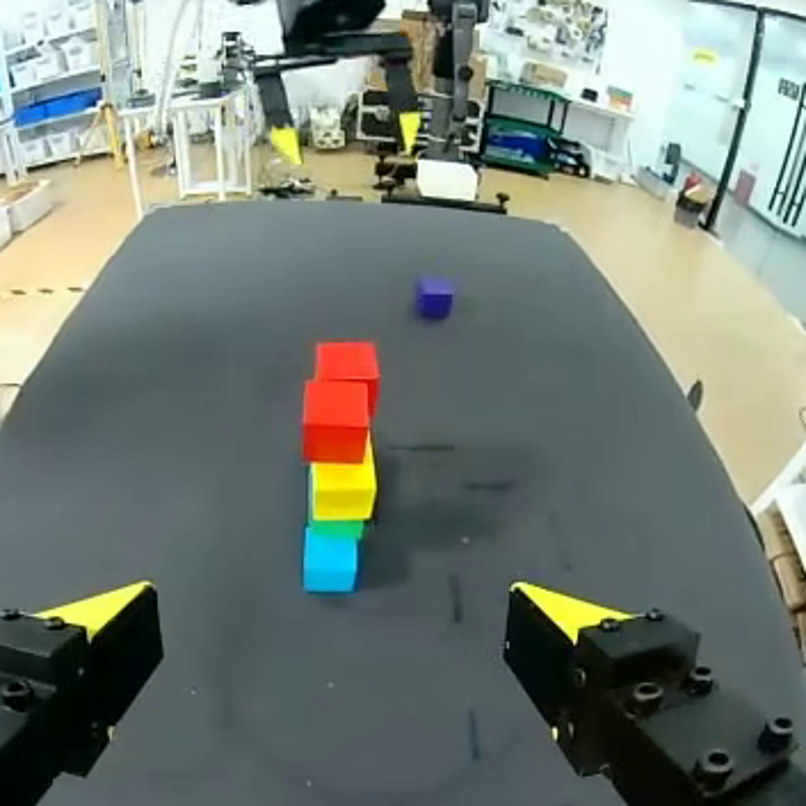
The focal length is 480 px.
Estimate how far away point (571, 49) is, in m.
3.170
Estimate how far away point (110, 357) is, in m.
0.426
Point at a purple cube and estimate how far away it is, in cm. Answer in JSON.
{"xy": [434, 291], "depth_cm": 47.6}
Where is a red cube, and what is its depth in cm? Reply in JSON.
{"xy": [332, 416], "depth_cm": 22.6}
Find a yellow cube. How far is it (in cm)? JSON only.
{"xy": [343, 489], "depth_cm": 23.5}
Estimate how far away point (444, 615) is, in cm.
27.7
